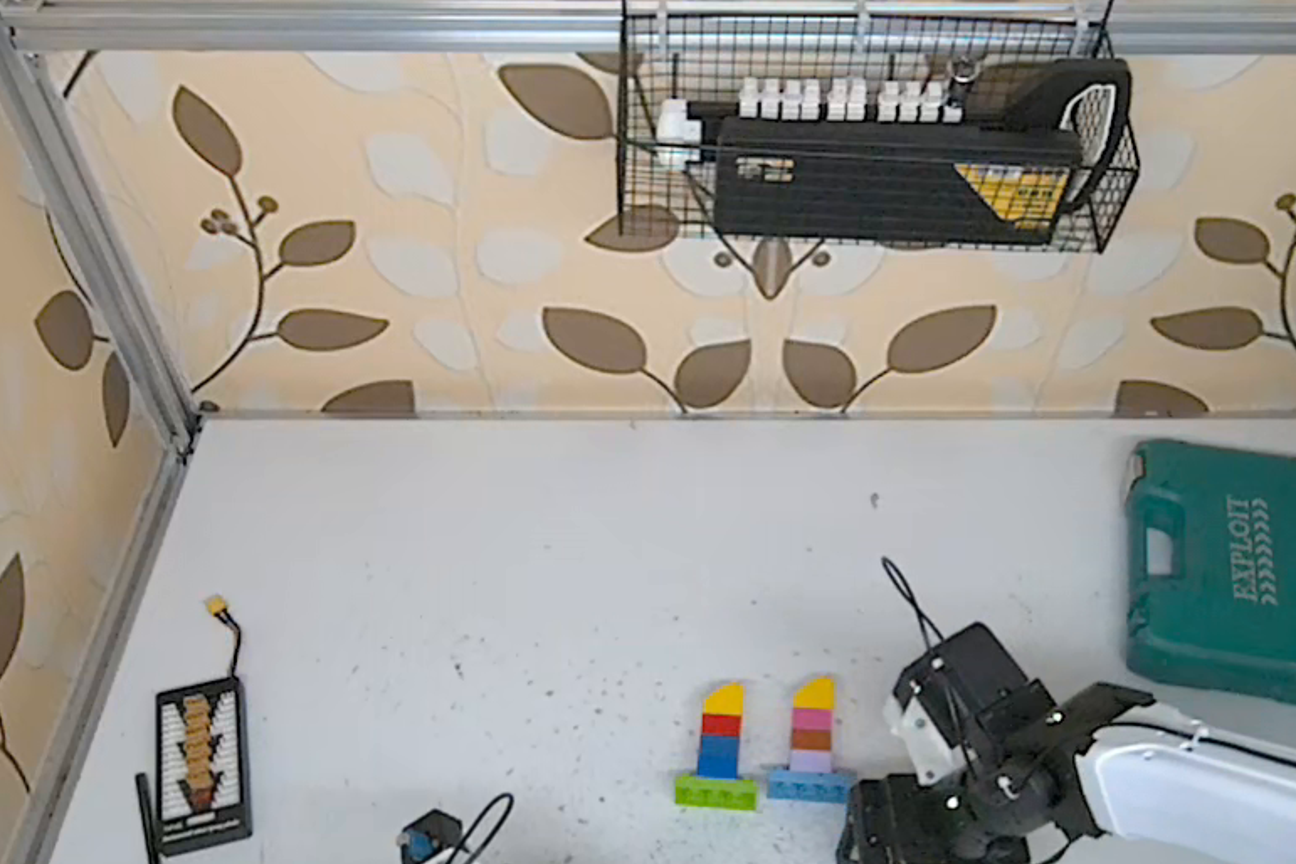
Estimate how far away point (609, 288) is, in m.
1.135
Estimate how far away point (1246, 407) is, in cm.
124.3
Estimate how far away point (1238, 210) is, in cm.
107.8
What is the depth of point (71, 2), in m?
0.927
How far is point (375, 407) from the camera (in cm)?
122.8
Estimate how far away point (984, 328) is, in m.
1.185
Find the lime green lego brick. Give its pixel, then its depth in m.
(690, 792), 0.957 m
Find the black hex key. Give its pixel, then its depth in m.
(152, 846), 0.941 m
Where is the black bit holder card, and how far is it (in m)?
(200, 735), 0.991 m
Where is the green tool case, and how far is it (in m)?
(1248, 570), 1.040 m
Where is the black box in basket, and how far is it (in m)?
(1000, 167), 0.843 m
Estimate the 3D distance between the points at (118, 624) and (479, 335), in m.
0.428
